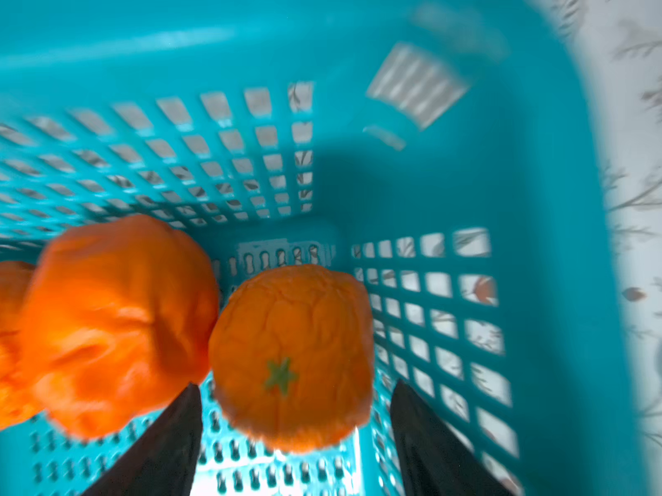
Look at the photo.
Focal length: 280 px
Prompt: Tell me the distance from the viewpoint to the basket at (539, 215). Use a full sentence.
Response: From the viewpoint of this photo, the basket at (539, 215) is 5.6 cm away.

Prompt: Point (545, 24) and point (338, 398): how much farther off is the second one? Use a full sentence.
Response: How much farther point (338, 398) is than point (545, 24) from the camera: 4.0 cm.

Prompt: Camera-to-point (202, 353) range? Use a full sentence.
Response: In camera coordinates, point (202, 353) has a depth of 10.1 cm.

Prompt: Tell me the distance between point (538, 300) and the basket at (539, 215). Use a full sentence.
Response: From point (538, 300) to the basket at (539, 215) it is 1.5 cm.

Prompt: Is point (538, 300) in excess of 2.3 cm from the lens? Write 1 for yes and 0 for no.
Response: 1

Prompt: Tell me how far into the scene point (189, 188) sits, measured from the camera. Use a full sentence.
Response: The distance between the lens and point (189, 188) is 10.0 cm.

Prompt: Which is farther away in this picture, point (603, 451) or point (159, 258)? Use a full sentence.
Response: Between point (603, 451) and point (159, 258), the greater distance from the camera belongs to point (159, 258).

